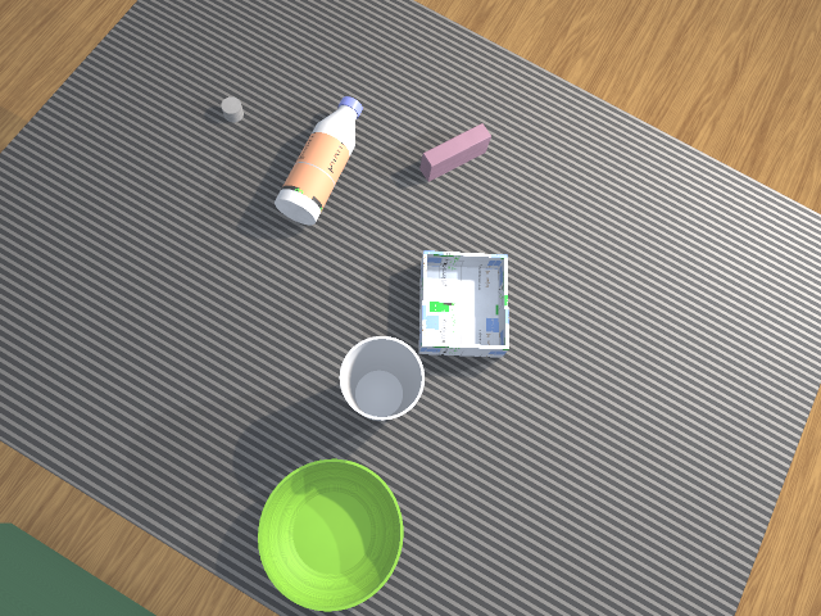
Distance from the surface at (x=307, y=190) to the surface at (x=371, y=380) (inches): 9.6
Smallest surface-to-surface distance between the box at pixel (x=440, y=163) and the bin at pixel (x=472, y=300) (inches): 4.6
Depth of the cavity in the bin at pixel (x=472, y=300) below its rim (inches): 1.5
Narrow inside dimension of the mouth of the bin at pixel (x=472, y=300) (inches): 3.8
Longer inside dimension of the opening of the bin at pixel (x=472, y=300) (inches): 4.4
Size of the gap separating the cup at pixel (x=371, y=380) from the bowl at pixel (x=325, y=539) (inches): 2.0
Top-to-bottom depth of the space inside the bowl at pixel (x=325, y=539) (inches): 1.5
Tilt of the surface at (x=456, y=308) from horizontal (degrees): 0
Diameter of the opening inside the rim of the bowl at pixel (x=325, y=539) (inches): 5.9
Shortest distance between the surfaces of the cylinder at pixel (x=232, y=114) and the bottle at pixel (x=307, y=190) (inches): 4.1
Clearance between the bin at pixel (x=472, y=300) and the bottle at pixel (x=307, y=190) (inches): 5.5
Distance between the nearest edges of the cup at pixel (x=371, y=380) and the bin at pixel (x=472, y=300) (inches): 1.3
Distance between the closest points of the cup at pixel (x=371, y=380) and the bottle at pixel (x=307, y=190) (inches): 7.5
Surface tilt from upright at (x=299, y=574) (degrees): 52
